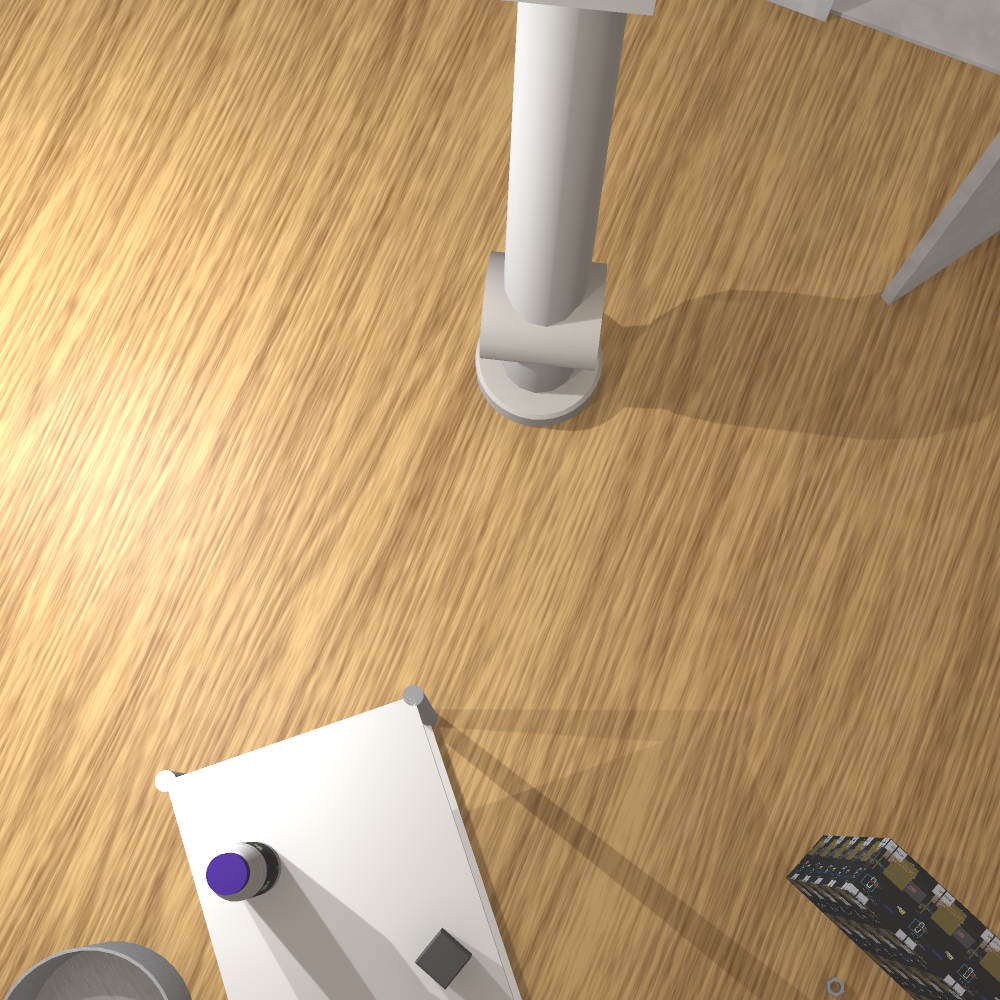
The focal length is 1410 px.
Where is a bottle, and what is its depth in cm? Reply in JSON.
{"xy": [243, 870], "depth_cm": 102.8}
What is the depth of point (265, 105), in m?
1.589
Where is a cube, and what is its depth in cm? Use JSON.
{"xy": [443, 958], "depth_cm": 110.2}
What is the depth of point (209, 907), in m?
1.141
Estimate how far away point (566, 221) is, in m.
1.168
